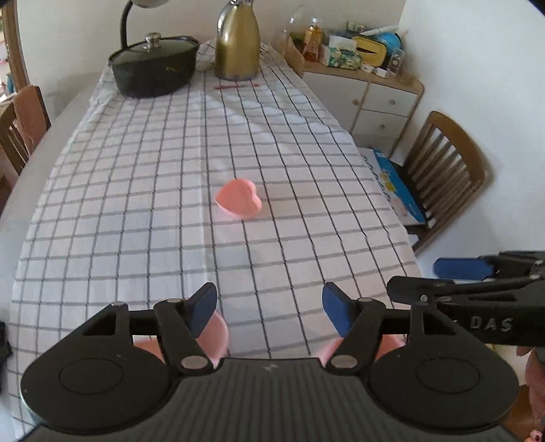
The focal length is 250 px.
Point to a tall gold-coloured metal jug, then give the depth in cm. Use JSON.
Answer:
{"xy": [237, 48], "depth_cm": 61.0}

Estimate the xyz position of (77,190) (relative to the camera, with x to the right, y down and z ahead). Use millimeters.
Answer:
(-361, -68, 376)

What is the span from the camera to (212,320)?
24.3 cm

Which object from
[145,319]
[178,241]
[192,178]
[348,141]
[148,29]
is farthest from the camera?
[148,29]

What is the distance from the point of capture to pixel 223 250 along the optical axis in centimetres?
35.3

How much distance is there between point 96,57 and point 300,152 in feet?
3.534

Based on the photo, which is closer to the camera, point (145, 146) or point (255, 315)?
point (255, 315)

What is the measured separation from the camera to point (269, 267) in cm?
34.7

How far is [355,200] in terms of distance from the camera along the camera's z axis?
1.463 feet

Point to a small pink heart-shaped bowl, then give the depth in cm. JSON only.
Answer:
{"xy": [238, 201], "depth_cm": 39.1}

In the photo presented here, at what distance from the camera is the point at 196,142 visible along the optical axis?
48.5 cm

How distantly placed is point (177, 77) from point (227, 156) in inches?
13.12

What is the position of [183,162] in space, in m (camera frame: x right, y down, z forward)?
(-0.162, -0.120, 0.448)

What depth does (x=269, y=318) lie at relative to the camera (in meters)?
0.305

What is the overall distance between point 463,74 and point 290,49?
0.711m

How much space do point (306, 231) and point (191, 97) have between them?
1.620 feet

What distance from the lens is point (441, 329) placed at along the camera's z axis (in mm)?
71

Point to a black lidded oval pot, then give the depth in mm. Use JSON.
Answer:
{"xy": [153, 68], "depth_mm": 504}

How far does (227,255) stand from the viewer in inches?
13.74
